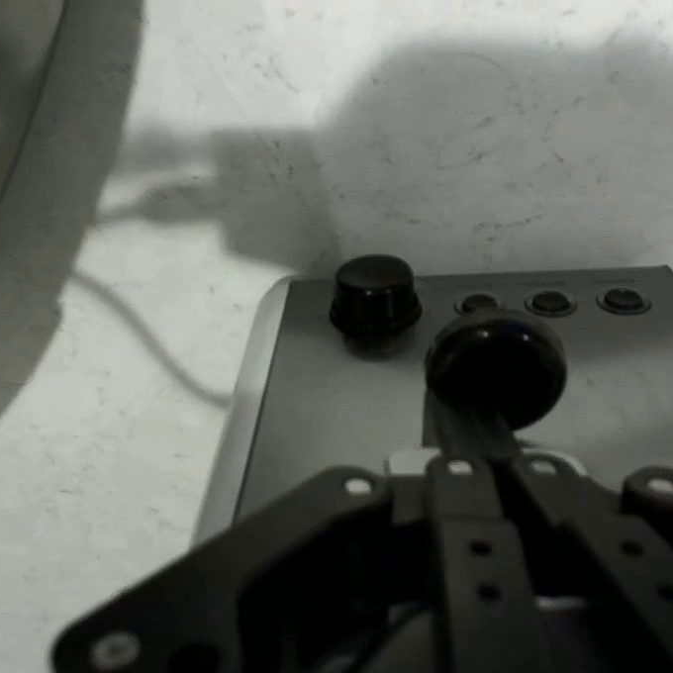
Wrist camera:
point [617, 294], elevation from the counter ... 45 millimetres
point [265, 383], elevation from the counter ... 85 millimetres
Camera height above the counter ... 248 millimetres
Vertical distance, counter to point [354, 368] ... 79 millimetres
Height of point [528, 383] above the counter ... 117 millimetres
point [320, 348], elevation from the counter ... 69 millimetres
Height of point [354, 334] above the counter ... 63 millimetres
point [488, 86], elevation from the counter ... 0 millimetres
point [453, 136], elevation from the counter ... 0 millimetres
